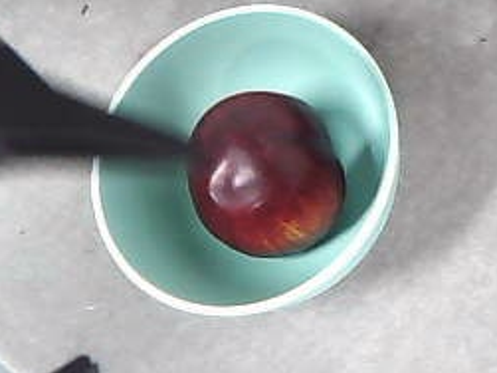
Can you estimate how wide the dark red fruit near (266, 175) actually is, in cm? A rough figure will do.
That'd be about 6 centimeters.
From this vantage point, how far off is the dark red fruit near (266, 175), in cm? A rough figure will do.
Roughly 32 centimeters from the viewpoint.
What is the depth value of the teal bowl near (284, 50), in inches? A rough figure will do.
Approximately 14 inches.
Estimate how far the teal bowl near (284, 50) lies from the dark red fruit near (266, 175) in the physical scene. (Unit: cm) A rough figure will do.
My estimate is 6 centimeters.
